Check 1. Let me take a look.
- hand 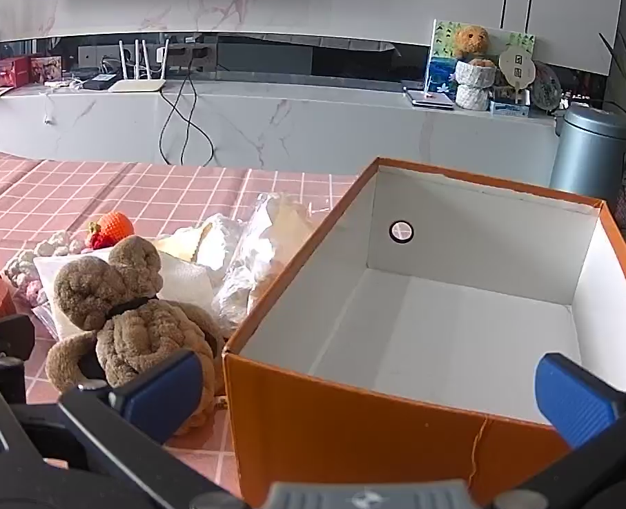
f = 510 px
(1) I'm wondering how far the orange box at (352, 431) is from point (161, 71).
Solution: It comes to 72.9 in.
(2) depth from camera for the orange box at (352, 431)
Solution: Depth: 8.4 in.
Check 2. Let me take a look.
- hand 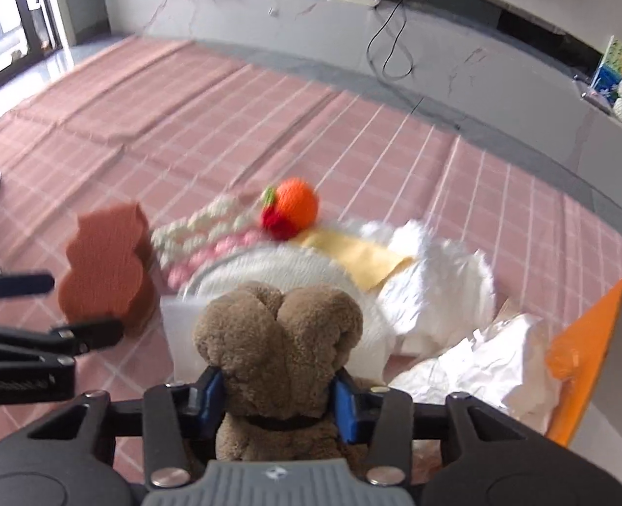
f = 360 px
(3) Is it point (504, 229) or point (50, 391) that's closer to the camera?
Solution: Pretty sure it's point (50, 391).
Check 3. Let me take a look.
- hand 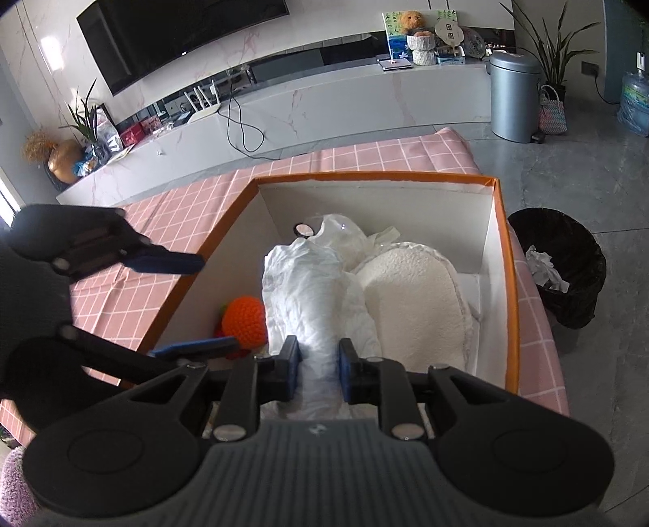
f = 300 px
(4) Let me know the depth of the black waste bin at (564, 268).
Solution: The depth is 20.2 in.
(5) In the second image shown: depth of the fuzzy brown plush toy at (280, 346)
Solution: About 5.0 in from the camera.
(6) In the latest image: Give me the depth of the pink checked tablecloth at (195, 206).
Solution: I'd estimate 20.4 in.
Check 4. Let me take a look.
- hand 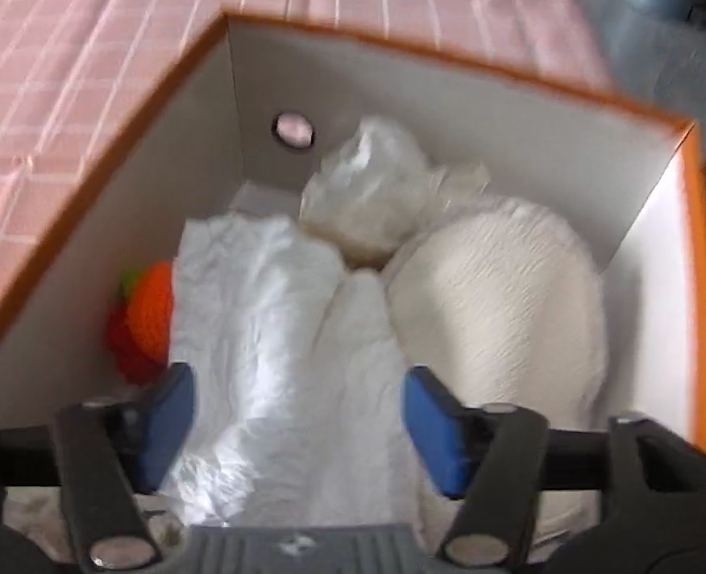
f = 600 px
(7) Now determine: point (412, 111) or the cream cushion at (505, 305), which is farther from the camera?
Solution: Probably point (412, 111).
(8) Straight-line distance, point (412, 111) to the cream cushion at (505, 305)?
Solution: Somewhere around 4.0 in.
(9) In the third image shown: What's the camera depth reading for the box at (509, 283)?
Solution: The depth is 5.7 in.
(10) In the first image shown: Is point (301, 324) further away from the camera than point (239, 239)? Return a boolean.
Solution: false
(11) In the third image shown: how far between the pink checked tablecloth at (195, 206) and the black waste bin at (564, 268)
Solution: Around 30.7 in, point to point.
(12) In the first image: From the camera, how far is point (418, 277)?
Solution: Approximately 19.8 in.
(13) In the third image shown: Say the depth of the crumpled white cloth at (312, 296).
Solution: Its depth is about 5.6 in.
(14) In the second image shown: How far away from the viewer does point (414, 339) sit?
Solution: 9.6 in or so.
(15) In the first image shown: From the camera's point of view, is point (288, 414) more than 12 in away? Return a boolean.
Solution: false
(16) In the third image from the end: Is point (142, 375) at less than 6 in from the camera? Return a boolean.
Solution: false
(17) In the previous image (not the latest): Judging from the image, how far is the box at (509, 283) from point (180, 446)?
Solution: Looks like 6.6 in.
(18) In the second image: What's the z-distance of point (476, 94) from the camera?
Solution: About 49.0 in from the camera.
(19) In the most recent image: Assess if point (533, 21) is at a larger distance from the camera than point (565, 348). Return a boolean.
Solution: true
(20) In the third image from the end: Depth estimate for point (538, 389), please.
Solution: Somewhere near 6.0 in.
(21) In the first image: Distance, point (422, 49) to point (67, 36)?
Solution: Estimated: 56.6 in.
